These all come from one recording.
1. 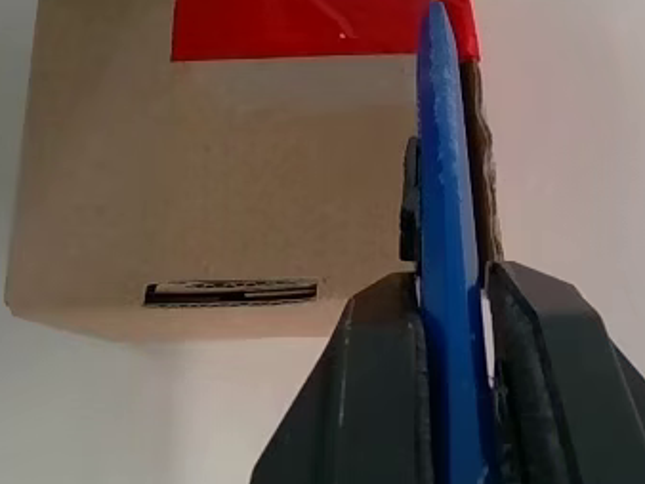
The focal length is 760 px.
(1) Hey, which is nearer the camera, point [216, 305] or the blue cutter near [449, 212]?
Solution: the blue cutter near [449, 212]
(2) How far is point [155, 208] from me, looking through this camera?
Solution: 14.9 cm
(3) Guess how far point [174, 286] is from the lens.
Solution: 14.4 cm
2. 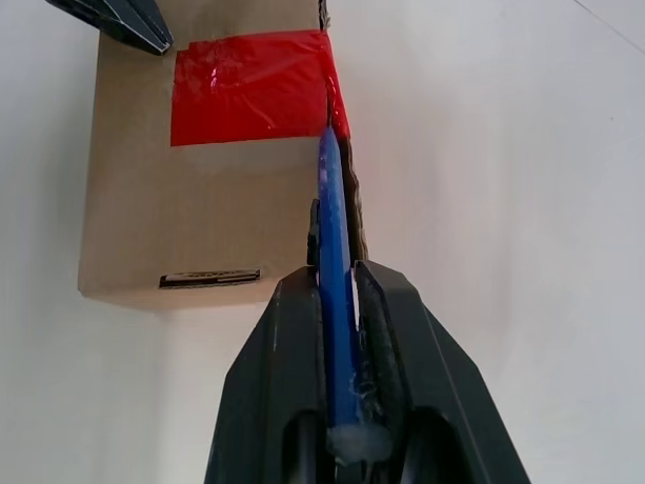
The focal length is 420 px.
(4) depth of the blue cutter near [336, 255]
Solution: 8.4 cm
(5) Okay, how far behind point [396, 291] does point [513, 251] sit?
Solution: 12.5 cm
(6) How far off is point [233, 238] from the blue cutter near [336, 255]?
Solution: 5.7 cm
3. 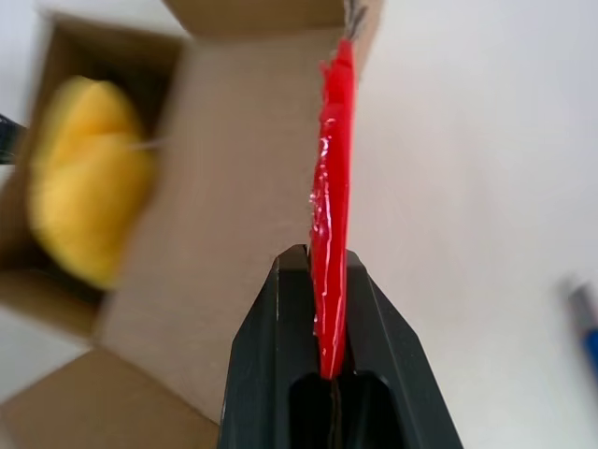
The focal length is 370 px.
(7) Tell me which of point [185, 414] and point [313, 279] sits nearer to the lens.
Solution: point [313, 279]
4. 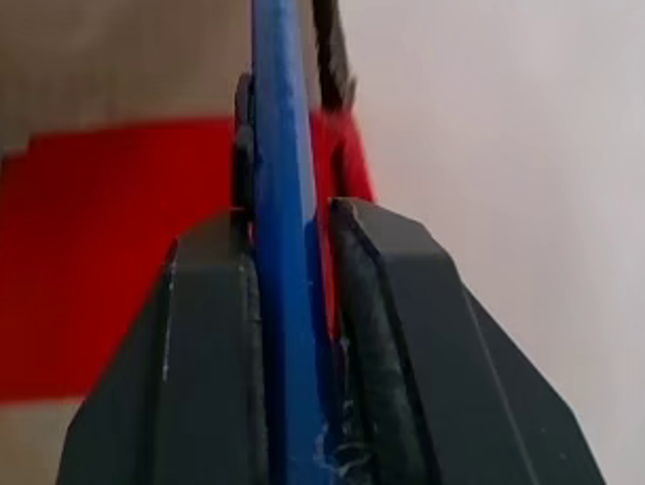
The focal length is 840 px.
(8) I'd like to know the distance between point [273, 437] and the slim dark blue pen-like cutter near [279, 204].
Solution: 2.4 cm
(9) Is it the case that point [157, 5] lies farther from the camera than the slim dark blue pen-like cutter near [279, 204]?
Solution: yes
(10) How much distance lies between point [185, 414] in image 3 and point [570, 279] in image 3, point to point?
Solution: 16.7 cm
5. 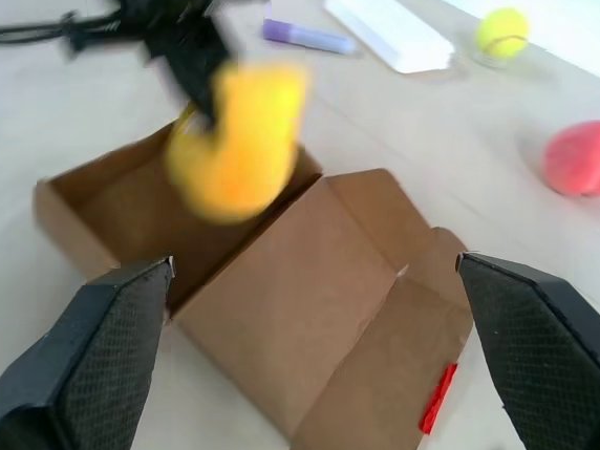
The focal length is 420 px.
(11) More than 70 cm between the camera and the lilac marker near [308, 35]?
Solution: no
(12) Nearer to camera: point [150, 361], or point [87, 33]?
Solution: point [150, 361]
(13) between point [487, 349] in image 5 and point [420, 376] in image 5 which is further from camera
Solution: point [420, 376] in image 5
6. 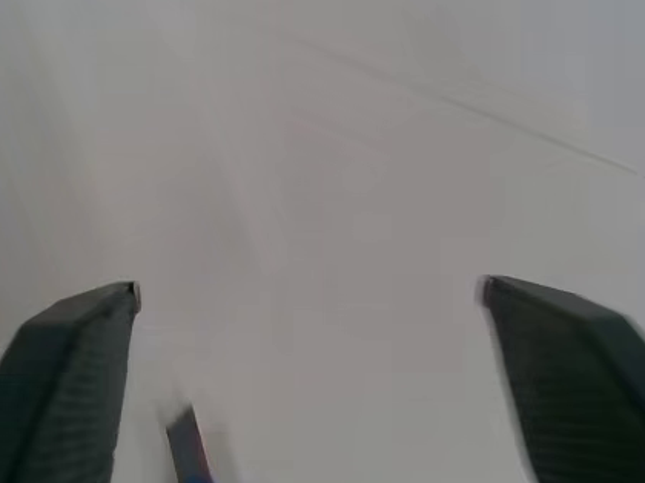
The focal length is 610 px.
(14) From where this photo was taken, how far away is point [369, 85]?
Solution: 21.2 cm
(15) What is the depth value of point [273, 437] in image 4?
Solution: 6.7 cm
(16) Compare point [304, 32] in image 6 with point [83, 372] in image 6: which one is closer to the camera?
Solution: point [83, 372] in image 6
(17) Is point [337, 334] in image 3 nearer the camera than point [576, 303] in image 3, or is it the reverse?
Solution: point [337, 334] in image 3
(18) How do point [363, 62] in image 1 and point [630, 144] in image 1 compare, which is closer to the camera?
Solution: point [363, 62] in image 1
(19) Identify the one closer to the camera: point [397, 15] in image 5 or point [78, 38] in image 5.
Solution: point [78, 38] in image 5
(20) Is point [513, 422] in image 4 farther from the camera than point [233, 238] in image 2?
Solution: no
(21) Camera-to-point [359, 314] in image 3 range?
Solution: 6.4 cm
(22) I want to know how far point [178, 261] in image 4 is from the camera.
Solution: 7.5 cm
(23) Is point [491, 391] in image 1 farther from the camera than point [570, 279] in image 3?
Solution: no
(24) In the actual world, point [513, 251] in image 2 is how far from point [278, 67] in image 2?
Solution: 13.5 cm
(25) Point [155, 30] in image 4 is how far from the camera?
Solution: 14.6 cm
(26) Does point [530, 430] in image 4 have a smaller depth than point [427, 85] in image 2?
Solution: yes
